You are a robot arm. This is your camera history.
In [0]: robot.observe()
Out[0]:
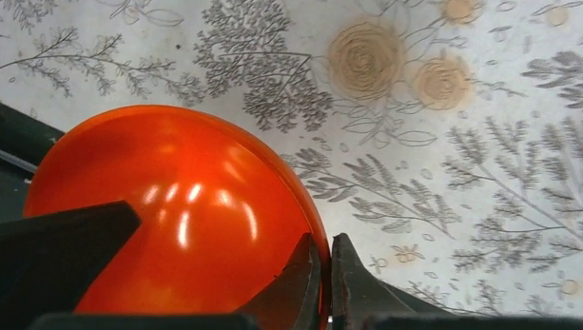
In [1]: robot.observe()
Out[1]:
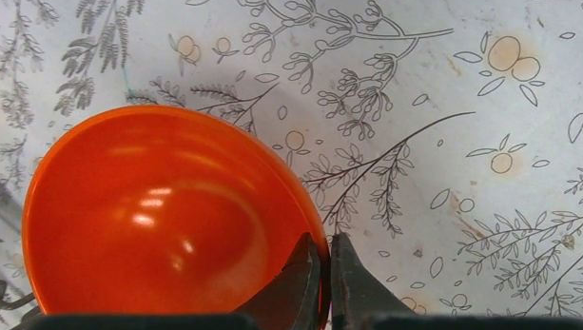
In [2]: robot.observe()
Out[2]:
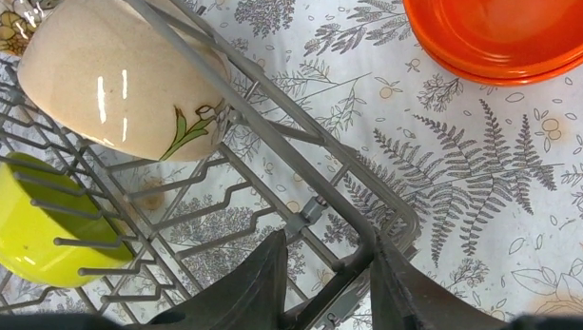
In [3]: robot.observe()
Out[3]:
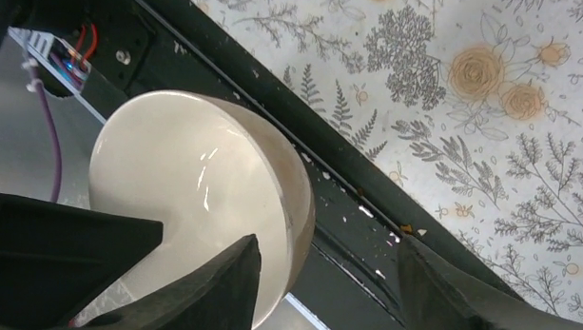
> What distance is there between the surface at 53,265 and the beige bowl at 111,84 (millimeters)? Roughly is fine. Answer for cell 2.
148 mm
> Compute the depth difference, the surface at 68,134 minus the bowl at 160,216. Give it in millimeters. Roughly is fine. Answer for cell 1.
-24 mm
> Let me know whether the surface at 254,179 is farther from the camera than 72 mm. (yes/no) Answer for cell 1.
yes
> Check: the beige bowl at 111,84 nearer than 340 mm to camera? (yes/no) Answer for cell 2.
yes
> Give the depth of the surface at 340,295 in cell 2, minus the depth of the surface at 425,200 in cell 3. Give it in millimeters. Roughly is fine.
-203 mm
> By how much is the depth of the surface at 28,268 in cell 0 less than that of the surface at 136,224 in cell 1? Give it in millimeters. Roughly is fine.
49 mm
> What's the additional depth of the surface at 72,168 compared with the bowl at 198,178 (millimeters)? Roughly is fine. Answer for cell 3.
261 mm
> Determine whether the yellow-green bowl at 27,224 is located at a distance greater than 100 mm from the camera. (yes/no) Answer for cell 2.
yes
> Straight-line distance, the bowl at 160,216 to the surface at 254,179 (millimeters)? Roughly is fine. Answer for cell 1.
43 mm
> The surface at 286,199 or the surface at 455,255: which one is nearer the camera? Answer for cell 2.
the surface at 455,255
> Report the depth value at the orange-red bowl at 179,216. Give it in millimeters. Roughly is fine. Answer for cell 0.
163 mm
